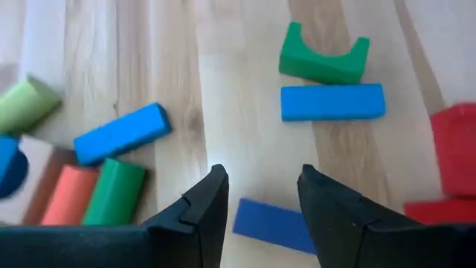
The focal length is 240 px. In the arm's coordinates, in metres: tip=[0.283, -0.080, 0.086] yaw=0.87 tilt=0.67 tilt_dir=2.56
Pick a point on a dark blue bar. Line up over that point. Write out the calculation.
Dark blue bar: at (272, 223)
Where the gripper would land: (264, 193)
Error right in the picture ≈ 0.005 m
Error up in the picture ≈ -0.022 m
Picture right, in the arm's axes = (cos(yaw), sin(yaw)) = (cos(0.87), sin(0.87)) = (0.645, 0.764)
Picture up, in the arm's axes = (-sin(yaw), cos(yaw)) = (-0.764, 0.645)
Move = error right * picture right + error up * picture up = 0.005 * (0.645, 0.764) + (-0.022) * (-0.764, 0.645) = (0.020, -0.010) m
Target = tip + move = (0.283, -0.080) + (0.020, -0.010) = (0.303, -0.090) m
Distance to move = sqrt(0.020^2 + (-0.010)^2) = 0.022 m
Lined up to begin with (within 0.02 m)? 0.022 >= 0.02, so no
